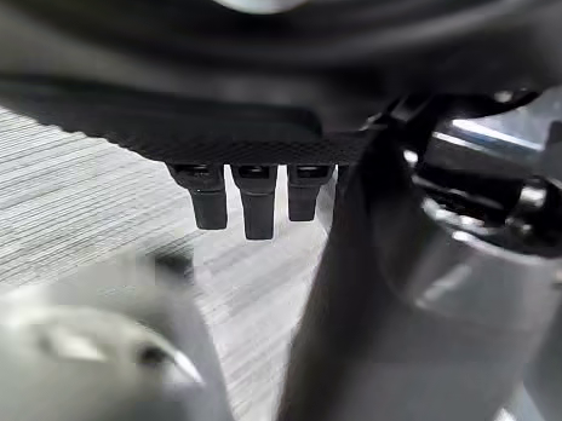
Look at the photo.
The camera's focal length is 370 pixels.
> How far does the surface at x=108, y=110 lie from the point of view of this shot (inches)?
2.5 inches
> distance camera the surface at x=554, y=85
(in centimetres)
5.7 centimetres
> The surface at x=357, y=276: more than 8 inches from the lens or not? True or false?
False
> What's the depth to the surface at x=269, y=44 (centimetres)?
5.3 centimetres
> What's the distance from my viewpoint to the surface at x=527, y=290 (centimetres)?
6.5 centimetres
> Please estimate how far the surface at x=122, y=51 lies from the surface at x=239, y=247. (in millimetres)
639 millimetres
